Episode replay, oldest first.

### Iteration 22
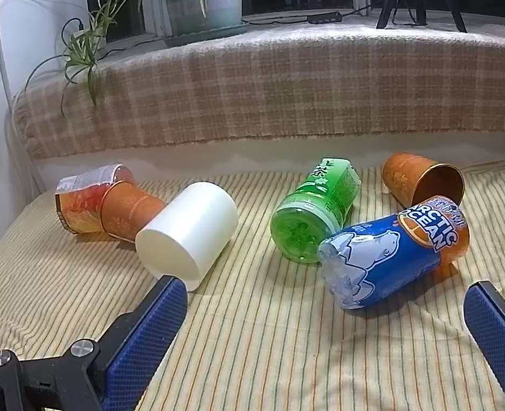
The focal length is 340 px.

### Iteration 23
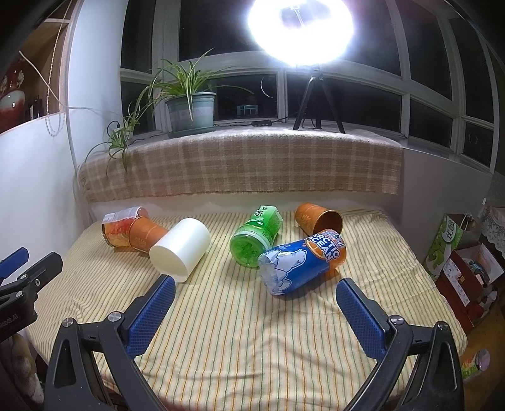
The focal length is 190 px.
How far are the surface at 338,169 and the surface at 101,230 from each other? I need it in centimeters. approximately 65.4 cm
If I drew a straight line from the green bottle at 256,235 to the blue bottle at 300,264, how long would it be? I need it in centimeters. approximately 8.3 cm
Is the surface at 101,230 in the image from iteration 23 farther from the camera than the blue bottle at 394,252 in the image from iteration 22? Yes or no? yes
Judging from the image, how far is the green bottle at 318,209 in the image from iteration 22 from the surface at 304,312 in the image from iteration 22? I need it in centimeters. approximately 9.3 cm
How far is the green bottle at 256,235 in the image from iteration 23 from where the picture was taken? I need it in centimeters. approximately 29.3 cm
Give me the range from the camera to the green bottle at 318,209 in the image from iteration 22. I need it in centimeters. approximately 29.5 cm
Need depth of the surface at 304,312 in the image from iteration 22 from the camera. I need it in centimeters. approximately 27.5 cm
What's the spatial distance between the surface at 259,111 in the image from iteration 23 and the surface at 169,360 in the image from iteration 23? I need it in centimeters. approximately 121.3 cm
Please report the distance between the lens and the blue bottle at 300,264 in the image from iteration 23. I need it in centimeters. approximately 24.2 cm
